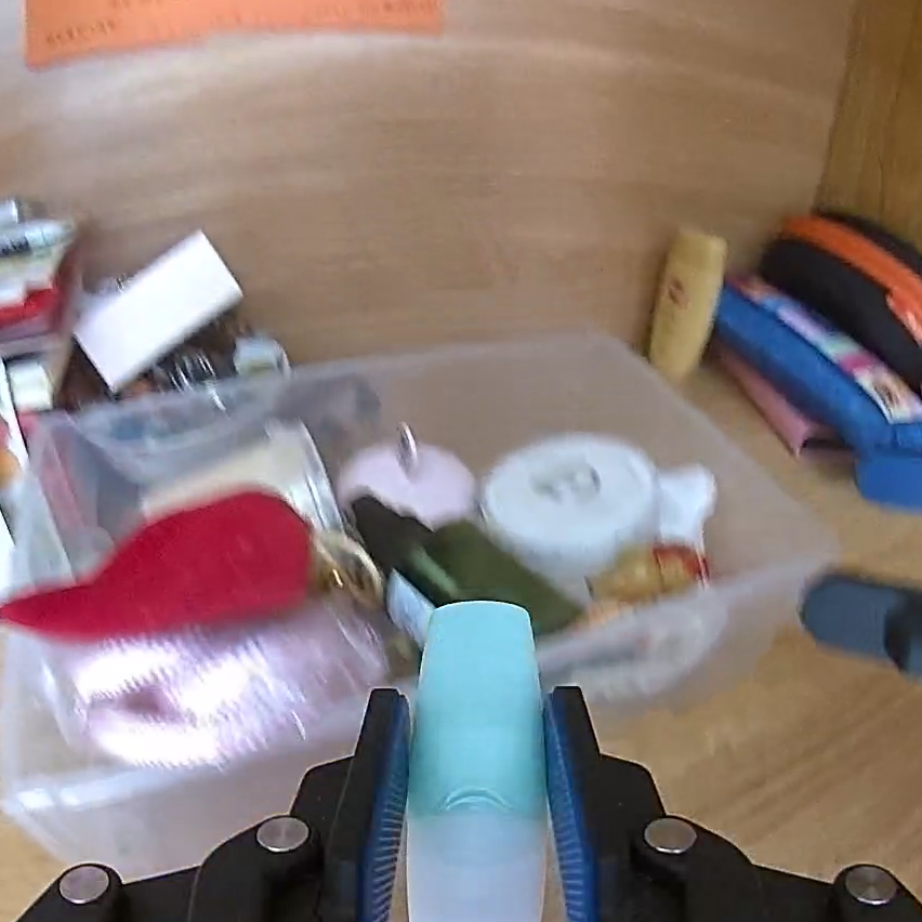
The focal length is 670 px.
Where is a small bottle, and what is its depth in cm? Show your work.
Pixel: (438, 567)
Opposite edges: (408, 633), (486, 534)
Apparent span = sqrt((486 - 408)^2 + (633 - 534)^2) = 126 px
Actual span ≈ 3.7 cm
Depth = focal length * actual span / apparent span = 670 * 3.7 / 126 = 19.7 cm
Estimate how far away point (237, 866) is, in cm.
6.9
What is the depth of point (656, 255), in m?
0.418
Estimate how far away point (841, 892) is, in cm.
6.3
